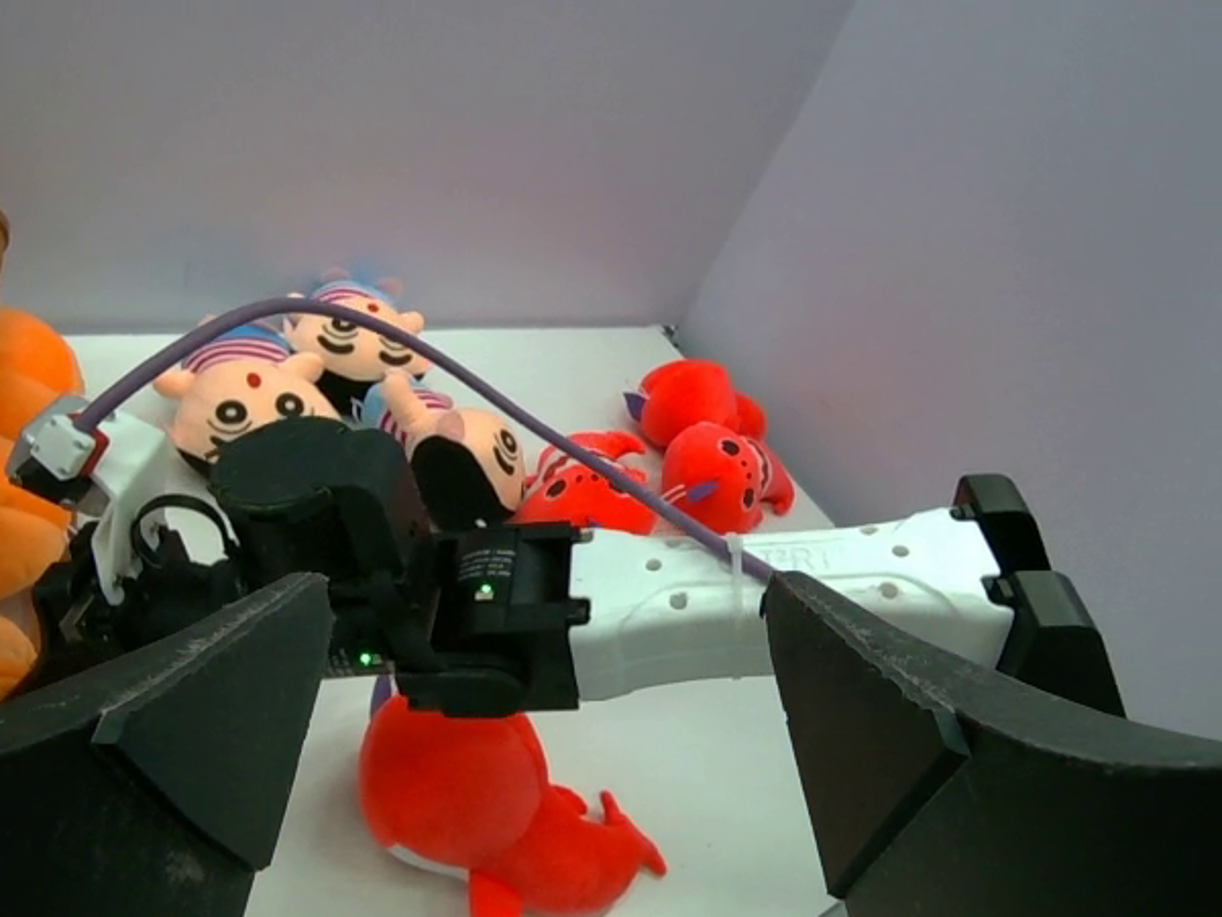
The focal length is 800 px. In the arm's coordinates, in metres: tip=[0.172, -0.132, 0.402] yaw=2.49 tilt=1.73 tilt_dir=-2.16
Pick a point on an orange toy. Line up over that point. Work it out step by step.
Orange toy: pixel (13, 534)
Where the gripper would land: below the image
Error right in the image ≈ -0.222 m
Error up in the image ≈ 0.222 m
Image right, in the arm's axes = (cos(yaw), sin(yaw)) = (cos(2.49), sin(2.49)) = (-0.795, 0.606)
Image up, in the arm's axes = (-sin(yaw), cos(yaw)) = (-0.606, -0.795)
Move = error right × image right + error up × image up = -0.222 × (-0.795, 0.606) + 0.222 × (-0.606, -0.795) = (0.042, -0.311) m
New position = tip + move = (0.172, -0.132) + (0.042, -0.311) = (0.214, -0.443) m
Length of the move = √(0.042² + (-0.311)²) = 0.314 m
Already lined up (within 0.02 m)? 0.314 ≥ 0.02, so no
